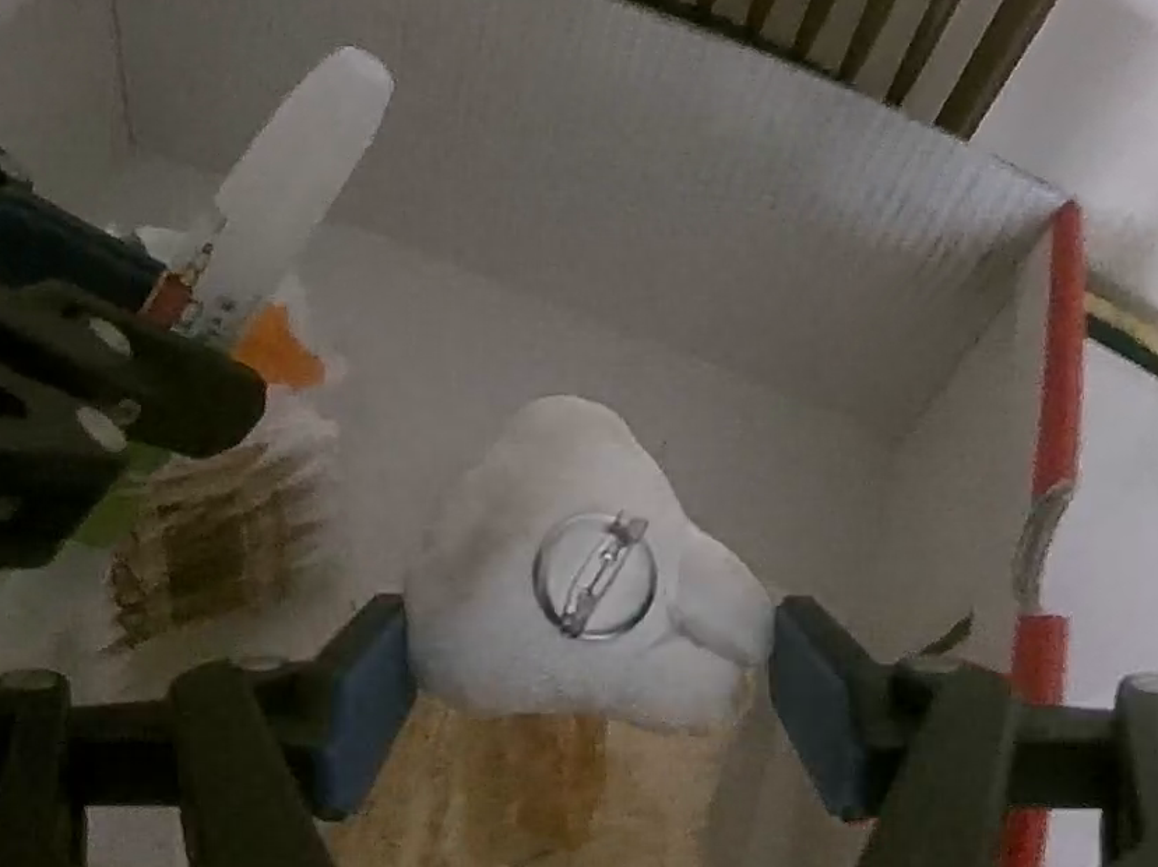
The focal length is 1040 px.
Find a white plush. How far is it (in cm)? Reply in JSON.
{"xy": [587, 581], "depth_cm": 13.5}
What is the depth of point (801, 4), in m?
0.963
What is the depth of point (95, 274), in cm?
15.2
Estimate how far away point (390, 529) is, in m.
0.264
